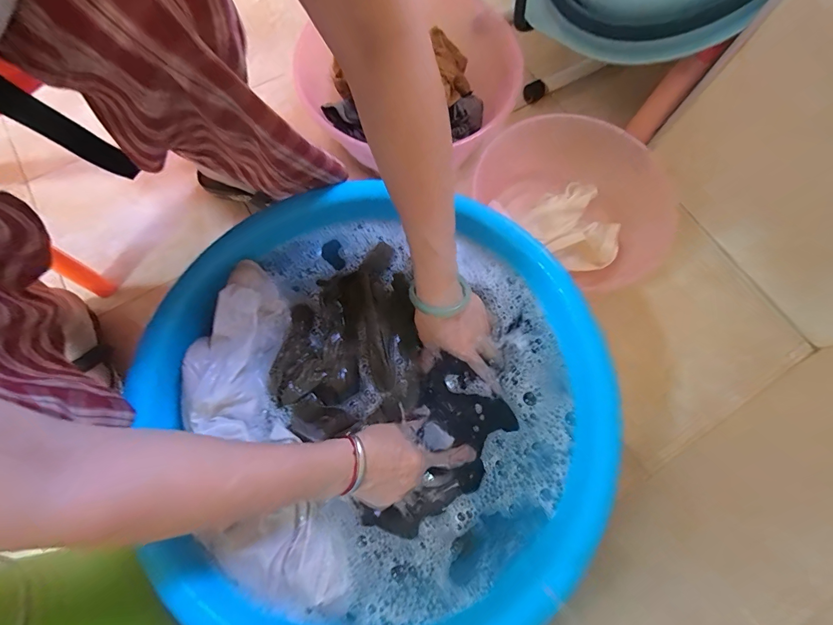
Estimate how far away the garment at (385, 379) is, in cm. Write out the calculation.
Opposite edges: (318, 281), (473, 491)
Actual size ≈ 29.6 cm
Apparent size = √((473 − 318)² + (491 − 281)²) = 261 px
Focal length ≈ 380 px
Depth = focal length × actual size / apparent size = 380 × 29.6 / 261 = 43.1 cm
